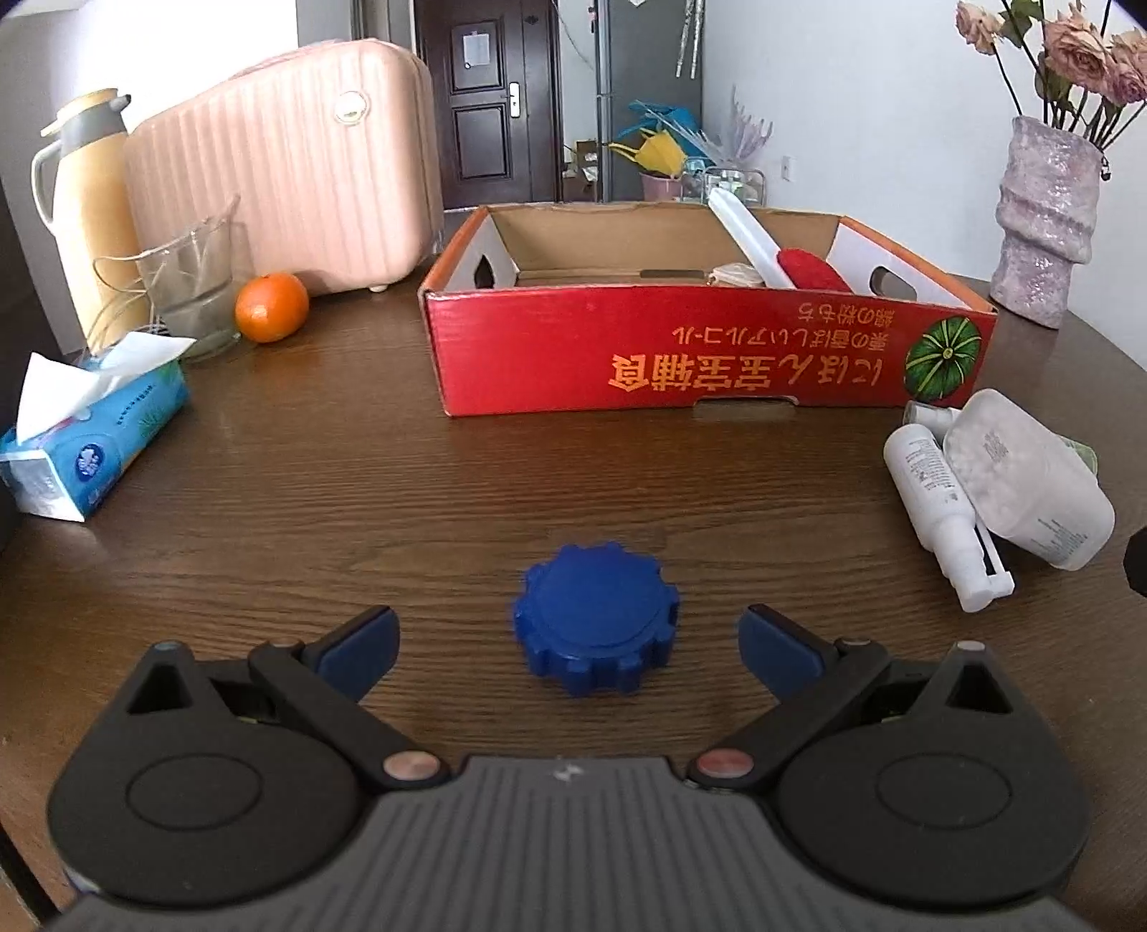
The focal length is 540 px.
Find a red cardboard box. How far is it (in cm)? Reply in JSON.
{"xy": [707, 359], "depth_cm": 25.8}
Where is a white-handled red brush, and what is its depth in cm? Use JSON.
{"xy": [771, 255], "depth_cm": 33.3}
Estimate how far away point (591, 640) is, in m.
0.15
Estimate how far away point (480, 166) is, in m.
4.03
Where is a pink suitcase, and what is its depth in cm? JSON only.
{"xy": [287, 173], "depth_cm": 35.4}
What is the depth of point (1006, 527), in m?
0.16
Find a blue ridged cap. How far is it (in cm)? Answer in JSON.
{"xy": [597, 615], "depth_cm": 16.2}
